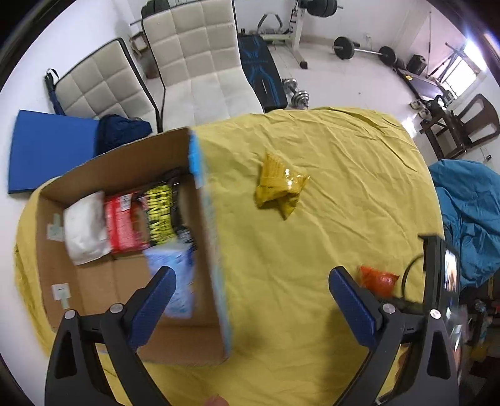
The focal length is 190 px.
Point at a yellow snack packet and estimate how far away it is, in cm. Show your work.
Pixel: (280, 187)
Opposite edges: (258, 178), (299, 197)
Size in the image = sqrt((299 - 258)^2 + (197 - 178)^2) = 45 px
True size: about 6.4 cm
Depth = focal length * true size / size in the image = 190 * 6.4 / 45 = 27.0 cm
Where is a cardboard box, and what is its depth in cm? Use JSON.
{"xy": [125, 175], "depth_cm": 23.8}
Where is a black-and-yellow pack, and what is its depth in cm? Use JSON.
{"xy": [159, 215], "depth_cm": 24.4}
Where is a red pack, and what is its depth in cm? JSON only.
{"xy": [122, 223], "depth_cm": 24.1}
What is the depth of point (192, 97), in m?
0.702
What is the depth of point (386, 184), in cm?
28.9
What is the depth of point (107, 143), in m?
0.569
